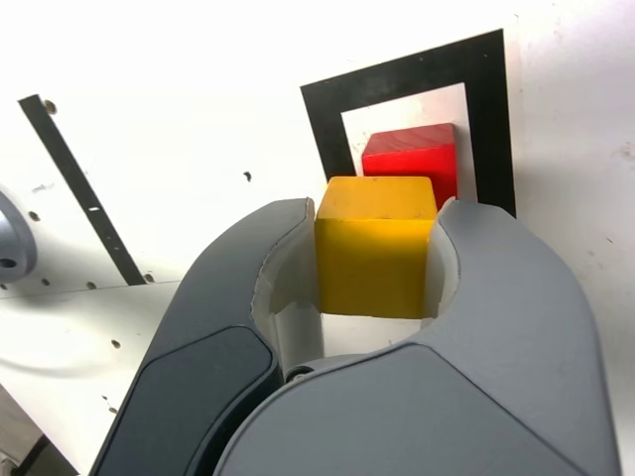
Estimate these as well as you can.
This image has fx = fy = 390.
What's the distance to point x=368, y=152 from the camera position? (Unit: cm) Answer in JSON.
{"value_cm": 17}
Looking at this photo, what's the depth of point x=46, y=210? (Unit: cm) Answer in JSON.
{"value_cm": 30}
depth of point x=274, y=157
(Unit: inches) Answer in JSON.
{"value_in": 9}
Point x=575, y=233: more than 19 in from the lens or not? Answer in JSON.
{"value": false}
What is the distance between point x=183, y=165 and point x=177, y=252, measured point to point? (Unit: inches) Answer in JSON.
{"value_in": 3}
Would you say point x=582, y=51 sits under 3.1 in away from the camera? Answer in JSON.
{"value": false}
